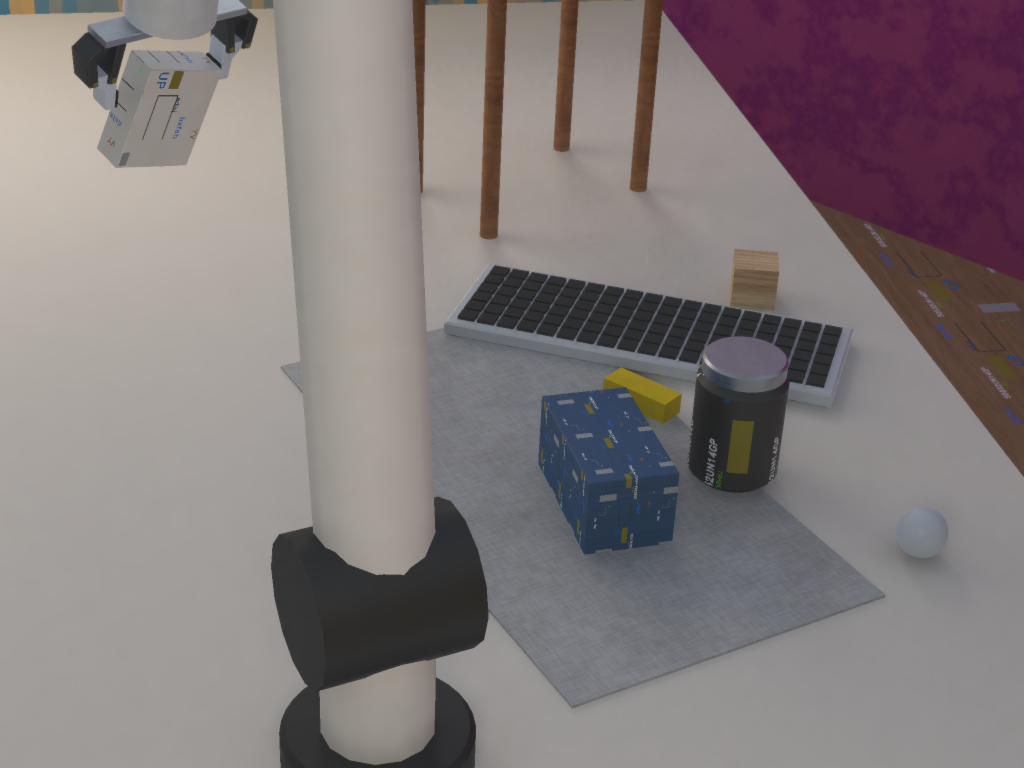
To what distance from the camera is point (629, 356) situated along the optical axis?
1562mm

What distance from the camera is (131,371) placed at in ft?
5.04

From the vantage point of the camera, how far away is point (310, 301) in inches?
37.42

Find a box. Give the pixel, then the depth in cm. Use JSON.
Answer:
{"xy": [159, 108], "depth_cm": 129.0}

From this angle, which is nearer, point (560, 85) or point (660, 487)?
point (660, 487)

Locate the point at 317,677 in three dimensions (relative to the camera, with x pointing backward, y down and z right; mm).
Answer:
(-1022, 172, -114)

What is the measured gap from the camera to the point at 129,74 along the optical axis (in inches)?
50.25

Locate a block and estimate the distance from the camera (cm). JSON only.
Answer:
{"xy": [646, 394], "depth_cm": 149.6}

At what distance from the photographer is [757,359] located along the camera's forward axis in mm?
1373

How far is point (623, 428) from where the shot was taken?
1360mm

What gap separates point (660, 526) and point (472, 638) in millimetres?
319

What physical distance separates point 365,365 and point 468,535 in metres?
0.14

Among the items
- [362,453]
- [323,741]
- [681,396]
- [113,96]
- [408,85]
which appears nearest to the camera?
[408,85]

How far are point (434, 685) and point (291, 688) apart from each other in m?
0.15

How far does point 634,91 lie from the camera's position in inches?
85.01

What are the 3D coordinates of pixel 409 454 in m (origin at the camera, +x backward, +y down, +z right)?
(-0.989, 0.040, -0.058)

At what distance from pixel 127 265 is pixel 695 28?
106.95 inches

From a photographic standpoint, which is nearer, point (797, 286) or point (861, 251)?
point (797, 286)

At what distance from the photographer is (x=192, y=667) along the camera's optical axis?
120.2cm
